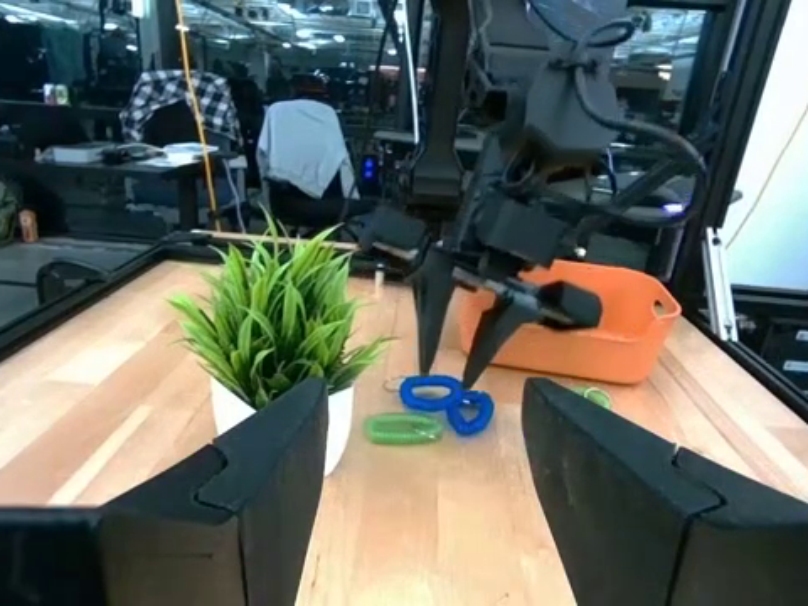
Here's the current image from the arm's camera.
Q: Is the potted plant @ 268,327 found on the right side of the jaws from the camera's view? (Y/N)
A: N.
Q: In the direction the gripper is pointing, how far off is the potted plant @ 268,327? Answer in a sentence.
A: Depth-wise, along the approach, the potted plant @ 268,327 lies in front of the fingers by 176mm.
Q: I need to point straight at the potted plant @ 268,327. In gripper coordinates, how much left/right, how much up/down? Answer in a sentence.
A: To line the gripper up with the potted plant @ 268,327 in its own frame, it should move 71mm to the left and 54mm down.
